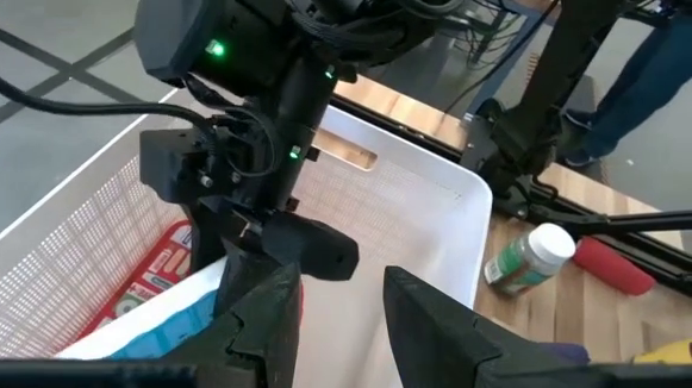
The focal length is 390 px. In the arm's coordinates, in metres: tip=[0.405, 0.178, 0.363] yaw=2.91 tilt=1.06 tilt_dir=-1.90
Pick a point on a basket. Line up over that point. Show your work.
Basket: at (16, 302)
Going straight down, the gripper lands: below the image
Gap right in the image ≈ -0.189 m
Gap up in the image ≈ 0.069 m
Image right, in the arm's axes = (cos(yaw), sin(yaw)) = (cos(2.91), sin(2.91)) = (-0.973, 0.230)
Image up, in the arm's axes = (-sin(yaw), cos(yaw)) = (-0.230, -0.973)
Move = gap right * image right + gap up * image up = -0.189 * (-0.973, 0.230) + 0.069 * (-0.230, -0.973) = (0.168, -0.111) m
Target = tip + move = (0.405, 0.178) + (0.168, -0.111) = (0.573, 0.067) m
Length of the move = sqrt(0.168^2 + (-0.111)^2) = 0.201 m
Lined up before the move (within 0.02 m)? 0.201 >= 0.02, so no
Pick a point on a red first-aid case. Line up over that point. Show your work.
Red first-aid case: at (161, 269)
Going straight down, the gripper lands: below the image
Gap right in the image ≈ -0.122 m
Gap up in the image ≈ 0.151 m
Image right, in the arm's axes = (cos(yaw), sin(yaw)) = (cos(2.91), sin(2.91)) = (-0.973, 0.230)
Image up, in the arm's axes = (-sin(yaw), cos(yaw)) = (-0.230, -0.973)
Move = gap right * image right + gap up * image up = -0.122 * (-0.973, 0.230) + 0.151 * (-0.230, -0.973) = (0.084, -0.175) m
Target = tip + move = (0.405, 0.178) + (0.084, -0.175) = (0.489, 0.003) m
Length of the move = sqrt(0.084^2 + (-0.175)^2) = 0.194 m
Lined up before the move (within 0.02 m)? 0.194 >= 0.02, so no
